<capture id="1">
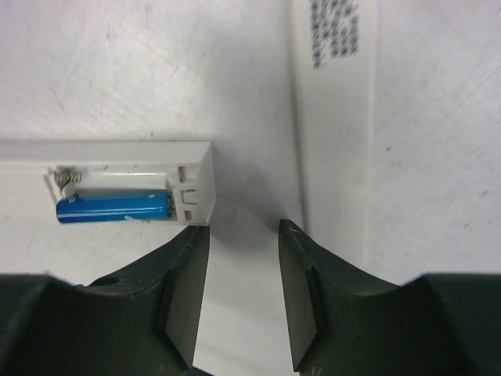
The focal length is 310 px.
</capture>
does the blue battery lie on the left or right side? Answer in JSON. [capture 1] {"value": "left"}
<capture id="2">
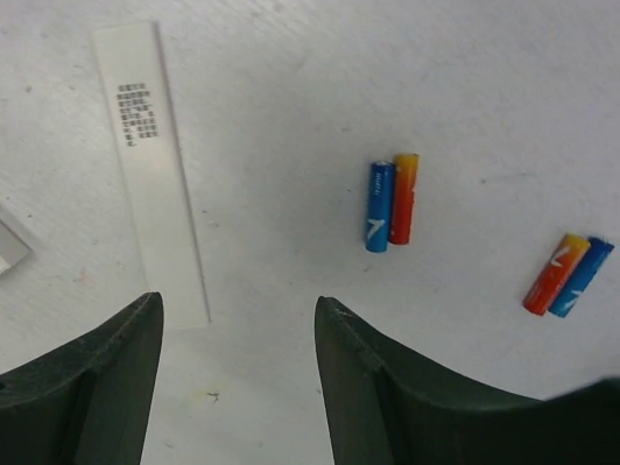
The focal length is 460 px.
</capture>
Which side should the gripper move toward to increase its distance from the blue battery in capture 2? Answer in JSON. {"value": "left"}
